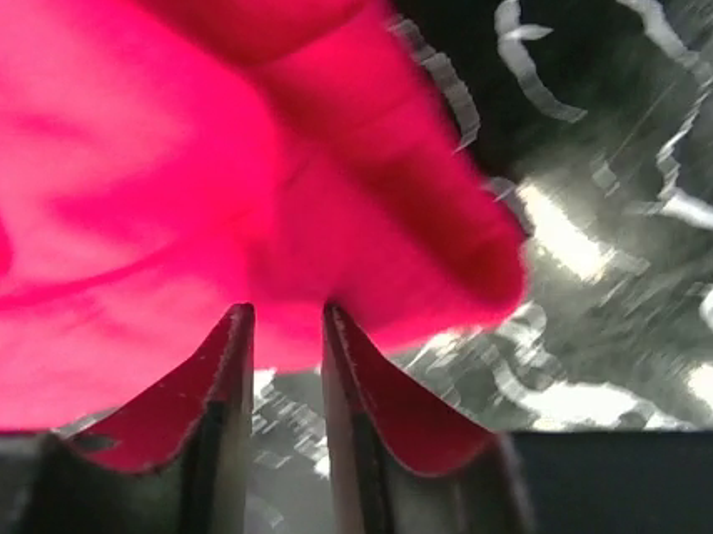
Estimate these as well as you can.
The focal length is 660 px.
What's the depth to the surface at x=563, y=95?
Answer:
130 mm
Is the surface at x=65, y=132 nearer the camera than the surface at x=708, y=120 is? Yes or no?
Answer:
no
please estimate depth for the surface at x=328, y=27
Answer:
126 mm
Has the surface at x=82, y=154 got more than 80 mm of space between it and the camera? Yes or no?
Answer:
yes
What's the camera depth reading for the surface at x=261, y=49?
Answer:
132 mm
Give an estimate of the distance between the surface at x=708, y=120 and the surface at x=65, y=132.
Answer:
146 mm
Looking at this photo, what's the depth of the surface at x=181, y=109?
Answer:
148 mm
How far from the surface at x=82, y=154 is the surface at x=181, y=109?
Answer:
38 mm
